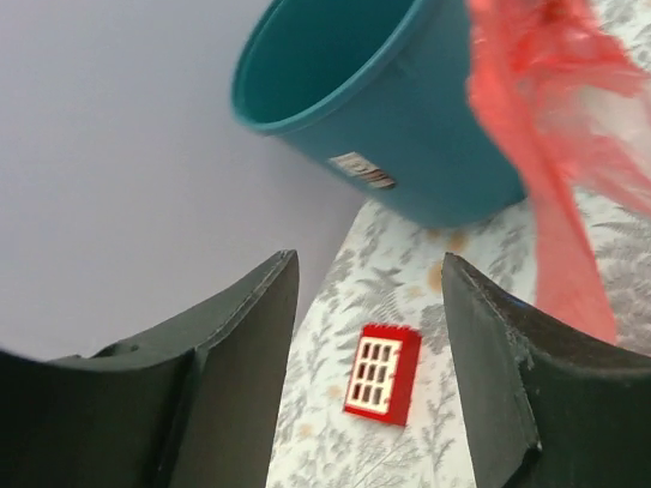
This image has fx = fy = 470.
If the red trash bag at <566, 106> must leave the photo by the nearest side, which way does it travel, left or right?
Right.
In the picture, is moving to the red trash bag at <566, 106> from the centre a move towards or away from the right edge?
Towards.
